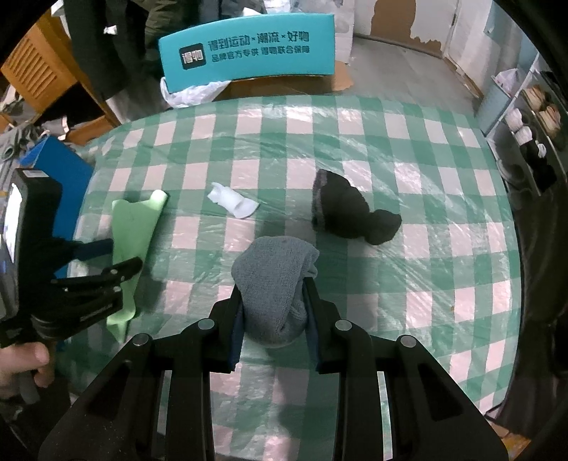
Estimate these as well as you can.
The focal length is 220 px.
Moving at the same steady speed straight from the camera, which could the gripper reach first, the small white sock at pixel x=241, y=207 or the grey sock at pixel x=269, y=274?
The grey sock.

Sweeping sideways from the photo's centre, which direction gets you to the edge without ever passing the green-and-white checked cloth at pixel x=444, y=284, left or right?
Left.

If you ran np.flipud on the photo, which side would the green-and-white checked cloth at pixel x=444, y=284 appear on, right or left?
Right.

